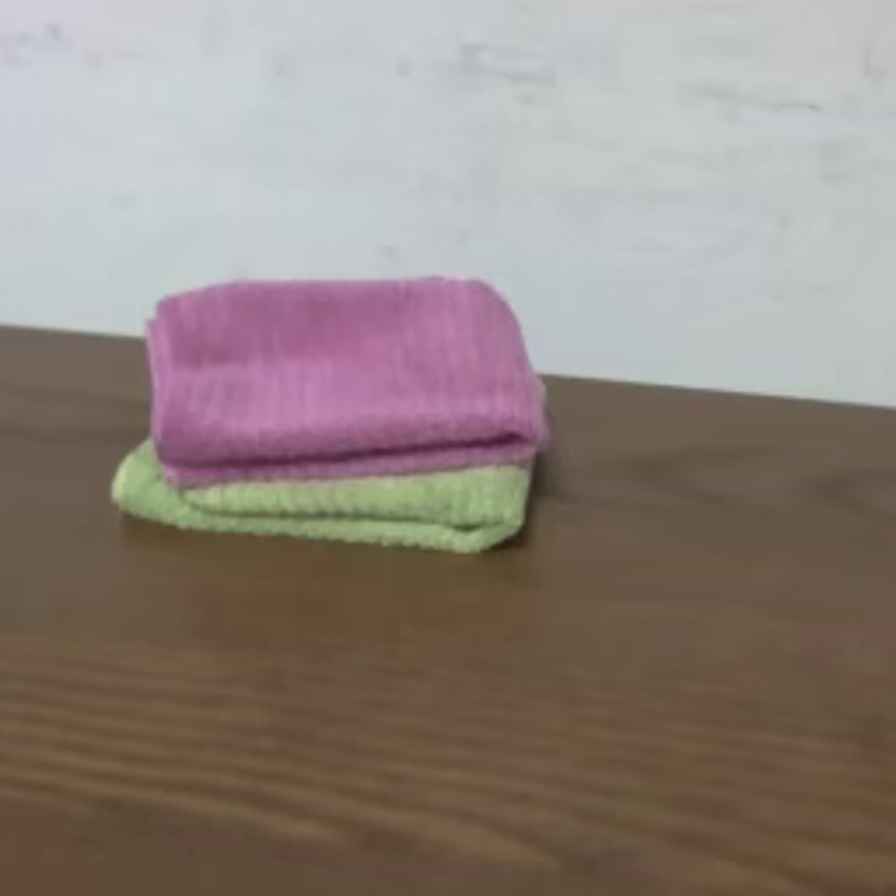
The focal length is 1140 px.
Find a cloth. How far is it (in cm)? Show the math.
Location: (327, 379)
Opposite edges: (156, 386), (527, 366)
Span in the image = sqrt((527 - 156)^2 + (386 - 366)^2) = 372 px
True span: about 15.0 cm
Distance = focal length * true span / span in the image = 1140 * 15.0 / 372 = 46.0 cm
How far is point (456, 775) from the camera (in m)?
0.35
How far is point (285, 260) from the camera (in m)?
0.64
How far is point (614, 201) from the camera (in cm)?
61.2
